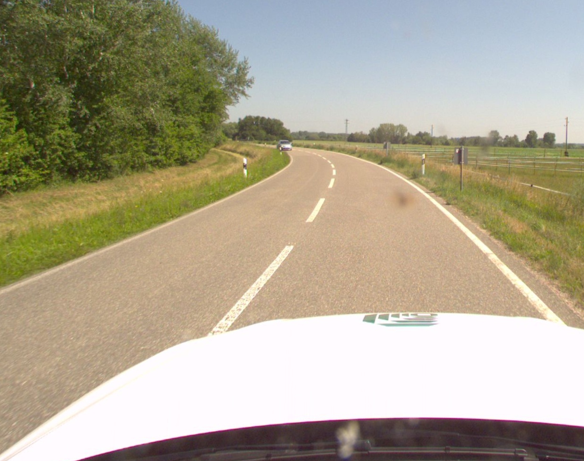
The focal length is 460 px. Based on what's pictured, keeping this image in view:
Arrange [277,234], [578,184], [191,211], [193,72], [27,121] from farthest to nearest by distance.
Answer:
[193,72]
[27,121]
[191,211]
[578,184]
[277,234]

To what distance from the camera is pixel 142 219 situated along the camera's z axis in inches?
402

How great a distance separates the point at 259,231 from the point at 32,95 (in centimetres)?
2024

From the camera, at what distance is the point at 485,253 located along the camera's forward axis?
230 inches

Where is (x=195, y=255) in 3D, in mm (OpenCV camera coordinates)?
(-1240, 301, 7026)

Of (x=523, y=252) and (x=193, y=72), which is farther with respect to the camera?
(x=193, y=72)

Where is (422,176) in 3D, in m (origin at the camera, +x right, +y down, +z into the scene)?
(5.23, -2.04, 17.76)

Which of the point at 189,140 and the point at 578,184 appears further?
the point at 189,140

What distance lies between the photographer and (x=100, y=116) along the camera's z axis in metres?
26.1

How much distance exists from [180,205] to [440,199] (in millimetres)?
6367

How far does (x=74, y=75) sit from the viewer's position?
24867 mm

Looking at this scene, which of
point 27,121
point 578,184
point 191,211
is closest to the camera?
point 578,184

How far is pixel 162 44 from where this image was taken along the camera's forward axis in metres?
26.2

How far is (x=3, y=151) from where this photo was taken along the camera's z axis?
20166mm

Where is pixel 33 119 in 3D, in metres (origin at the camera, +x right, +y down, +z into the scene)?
(-10.78, -4.89, 22.21)

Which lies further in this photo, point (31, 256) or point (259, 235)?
point (259, 235)

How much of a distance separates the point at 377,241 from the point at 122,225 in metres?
5.08

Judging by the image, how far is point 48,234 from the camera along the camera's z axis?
374 inches

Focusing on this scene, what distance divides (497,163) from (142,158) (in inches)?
1780

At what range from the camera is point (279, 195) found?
14067 millimetres

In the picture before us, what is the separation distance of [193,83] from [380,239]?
131 ft

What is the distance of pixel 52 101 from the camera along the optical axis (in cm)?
2026

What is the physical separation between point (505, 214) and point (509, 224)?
0.94m
